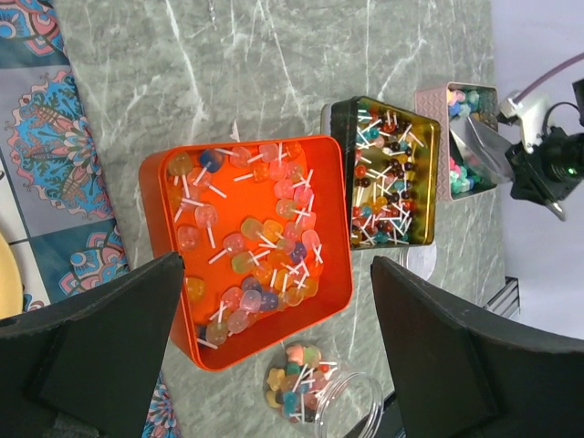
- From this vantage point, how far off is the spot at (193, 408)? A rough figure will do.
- around 34 cm
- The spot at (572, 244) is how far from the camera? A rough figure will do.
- around 72 cm
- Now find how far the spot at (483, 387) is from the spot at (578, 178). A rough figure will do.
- around 51 cm
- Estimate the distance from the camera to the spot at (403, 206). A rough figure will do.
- around 50 cm
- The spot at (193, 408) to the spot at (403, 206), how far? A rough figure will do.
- around 36 cm
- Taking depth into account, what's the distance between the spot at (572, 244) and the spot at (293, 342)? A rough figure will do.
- around 65 cm
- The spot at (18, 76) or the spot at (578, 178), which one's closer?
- the spot at (18, 76)
